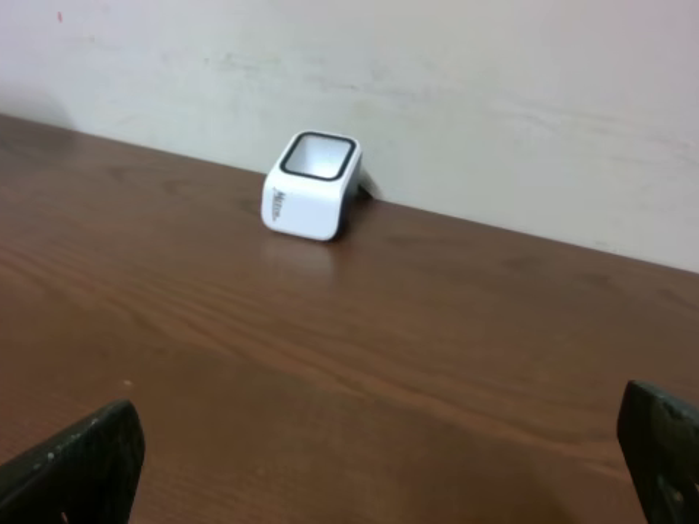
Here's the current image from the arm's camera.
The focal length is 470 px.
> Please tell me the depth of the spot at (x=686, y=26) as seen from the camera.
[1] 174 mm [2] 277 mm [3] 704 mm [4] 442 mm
4
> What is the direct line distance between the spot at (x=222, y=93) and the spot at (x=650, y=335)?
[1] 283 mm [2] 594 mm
2
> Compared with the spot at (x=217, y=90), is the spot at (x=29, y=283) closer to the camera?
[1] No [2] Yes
2
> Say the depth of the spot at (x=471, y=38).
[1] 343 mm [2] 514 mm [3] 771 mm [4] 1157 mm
2
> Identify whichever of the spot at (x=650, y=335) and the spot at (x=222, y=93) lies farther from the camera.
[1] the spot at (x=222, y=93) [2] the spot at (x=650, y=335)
1
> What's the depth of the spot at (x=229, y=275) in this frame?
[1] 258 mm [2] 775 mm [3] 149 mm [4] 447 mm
4
